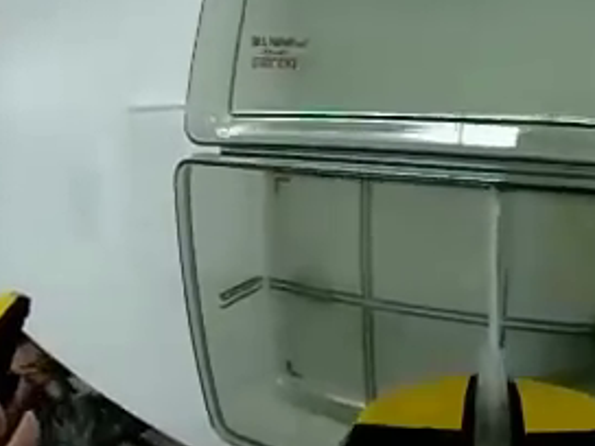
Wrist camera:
Operator: distance from camera to the spot at column 547, row 33?
Robot: Approximately 115 mm.
Operator: Of the spot at column 162, row 272 and the spot at column 311, row 208, which sits deeper in the scene?
Robot: The spot at column 162, row 272.
Operator: does the spot at column 226, row 121 sit closer to the lens than the spot at column 322, row 377 does
Robot: Yes.
